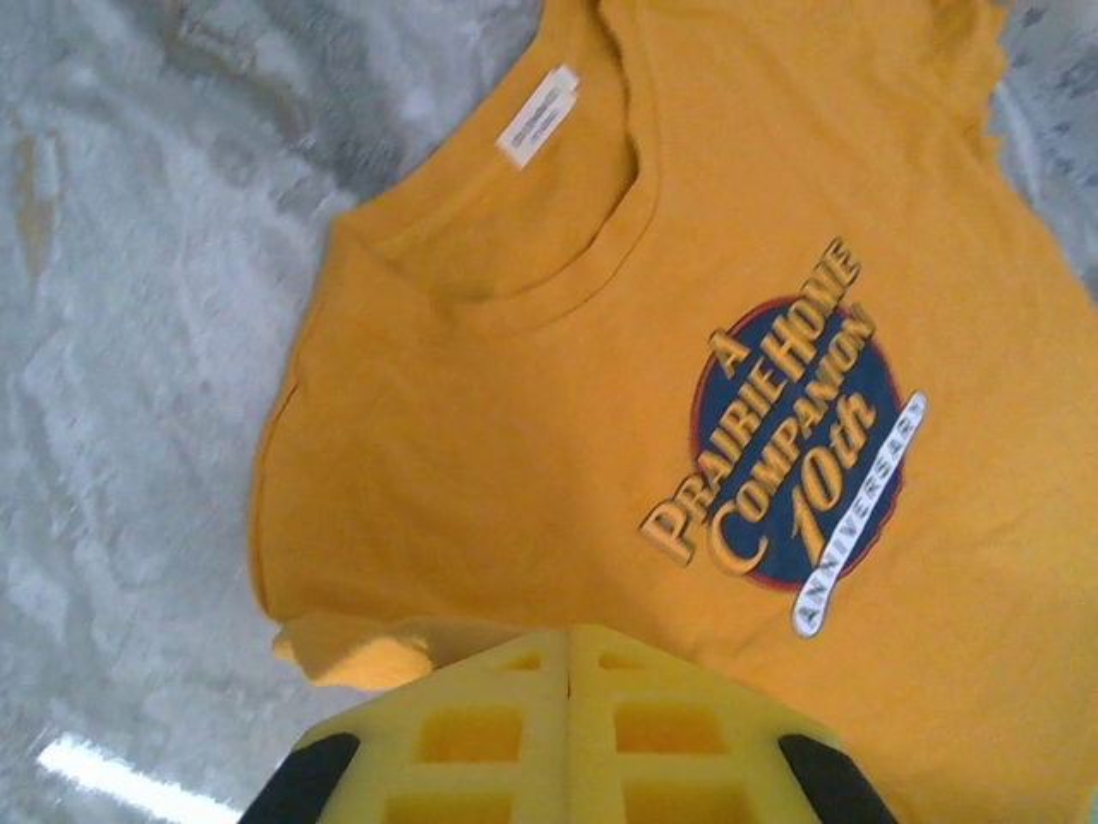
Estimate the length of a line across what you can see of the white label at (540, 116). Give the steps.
Real span ≈ 4.7 cm
Endpoints: (508, 157), (574, 73)
Span in pixels = √((574 - 508)² + (157 - 73)²) = 107 px
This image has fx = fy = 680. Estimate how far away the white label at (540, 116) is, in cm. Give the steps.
Depth = focal length · real span / span in pixels = 680 · 4.7 / 107 = 29.9 cm
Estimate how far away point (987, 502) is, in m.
0.437
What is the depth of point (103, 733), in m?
0.226
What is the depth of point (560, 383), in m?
0.300
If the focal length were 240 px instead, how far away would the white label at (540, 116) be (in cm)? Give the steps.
Depth = focal length · real span / span in pixels = 240 · 4.7 / 107 = 10.5 cm
